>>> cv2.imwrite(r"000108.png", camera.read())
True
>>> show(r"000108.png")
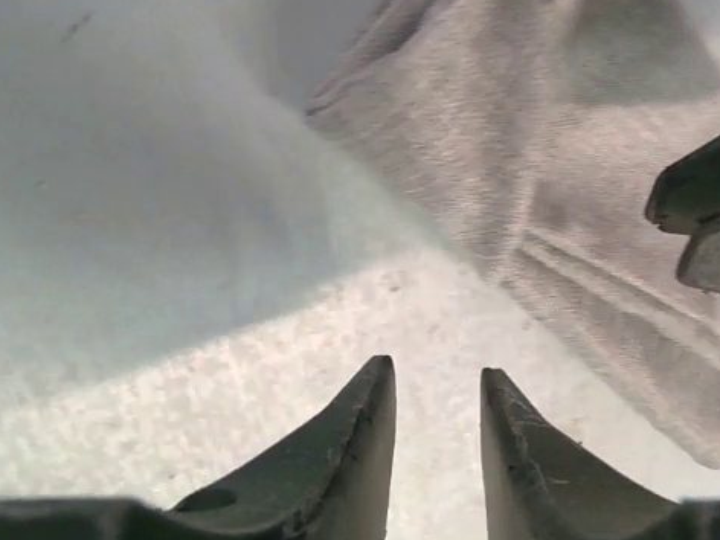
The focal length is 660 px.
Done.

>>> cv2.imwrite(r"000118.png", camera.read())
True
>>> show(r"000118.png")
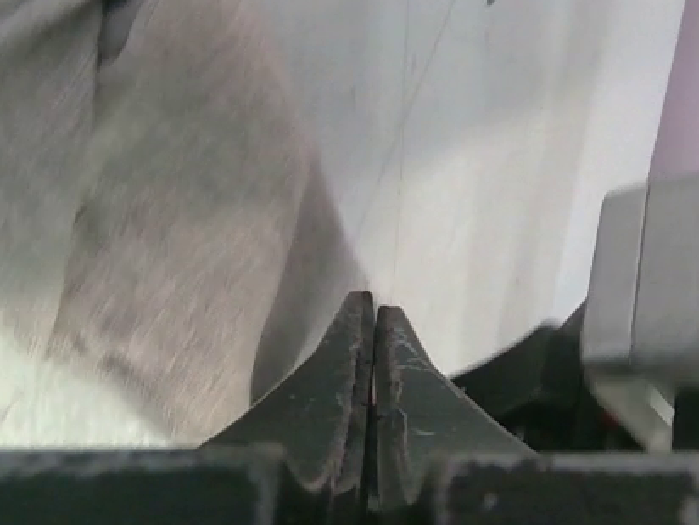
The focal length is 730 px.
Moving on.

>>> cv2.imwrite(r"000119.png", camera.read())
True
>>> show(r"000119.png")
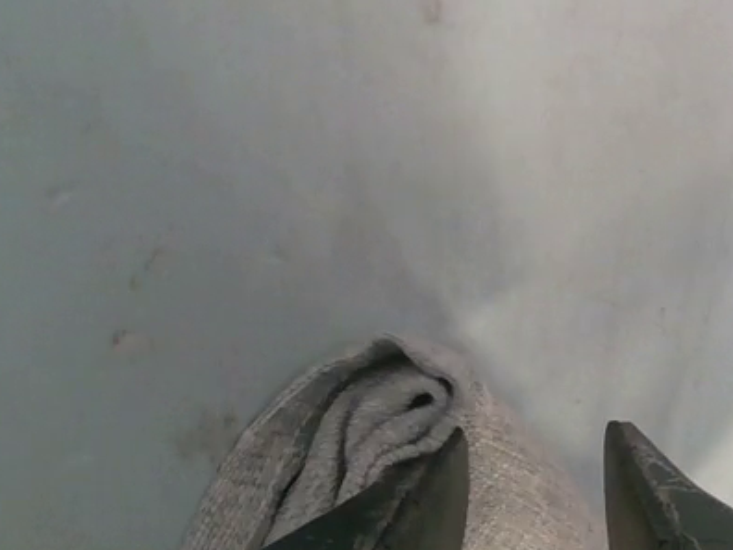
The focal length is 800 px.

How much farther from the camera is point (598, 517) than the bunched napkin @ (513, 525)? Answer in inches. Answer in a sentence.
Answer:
Point (598, 517) sits deeper in the scene than the bunched napkin @ (513, 525), by 2.5 inches.
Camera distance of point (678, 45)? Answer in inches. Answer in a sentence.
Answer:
The estimated depth of point (678, 45) from the camera is 6.8 inches.
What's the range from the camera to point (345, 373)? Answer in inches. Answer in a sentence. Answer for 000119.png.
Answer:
The distance from the camera to point (345, 373) is 5.2 inches.
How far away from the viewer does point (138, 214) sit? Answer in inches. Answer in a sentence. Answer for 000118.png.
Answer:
The distance between the lens and point (138, 214) is 6.4 inches.
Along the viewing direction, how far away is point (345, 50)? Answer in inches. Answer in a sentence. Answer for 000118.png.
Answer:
Seen from the camera, point (345, 50) lies at a depth of 9.4 inches.
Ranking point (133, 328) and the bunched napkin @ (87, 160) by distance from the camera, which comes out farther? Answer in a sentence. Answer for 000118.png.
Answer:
When point (133, 328) and the bunched napkin @ (87, 160) are compared by camera distance, the farther is point (133, 328).
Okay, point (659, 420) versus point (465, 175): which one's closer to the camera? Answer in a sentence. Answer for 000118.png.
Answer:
Measured from the camera, the closer of point (659, 420) and point (465, 175) is point (659, 420).
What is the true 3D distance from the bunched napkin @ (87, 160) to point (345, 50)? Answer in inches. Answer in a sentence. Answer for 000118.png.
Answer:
The distance from the bunched napkin @ (87, 160) to point (345, 50) is 4.6 inches.
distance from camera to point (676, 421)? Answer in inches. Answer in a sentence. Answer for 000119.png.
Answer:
The depth at point (676, 421) is 10.2 inches.
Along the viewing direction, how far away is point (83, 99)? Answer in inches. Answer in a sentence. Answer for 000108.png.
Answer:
In camera coordinates, point (83, 99) has a depth of 5.1 inches.
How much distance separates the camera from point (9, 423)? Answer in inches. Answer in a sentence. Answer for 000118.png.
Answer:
Measured from the camera, point (9, 423) is 7.0 inches away.
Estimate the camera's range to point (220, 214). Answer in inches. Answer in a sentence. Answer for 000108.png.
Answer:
The range from the camera to point (220, 214) is 5.8 inches.
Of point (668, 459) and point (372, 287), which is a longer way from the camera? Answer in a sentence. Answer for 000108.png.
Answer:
Comparing how far point (668, 459) and point (372, 287) are from the camera, the farther is point (668, 459).
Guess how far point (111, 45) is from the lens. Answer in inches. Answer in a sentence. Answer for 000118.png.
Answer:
Point (111, 45) appears at a camera distance of 5.4 inches.
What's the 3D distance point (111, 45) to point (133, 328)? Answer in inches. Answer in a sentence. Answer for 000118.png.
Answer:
The real-world distance between point (111, 45) and point (133, 328) is approximately 2.7 inches.
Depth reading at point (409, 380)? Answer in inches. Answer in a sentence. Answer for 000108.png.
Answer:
Measured from the camera, point (409, 380) is 7.4 inches away.
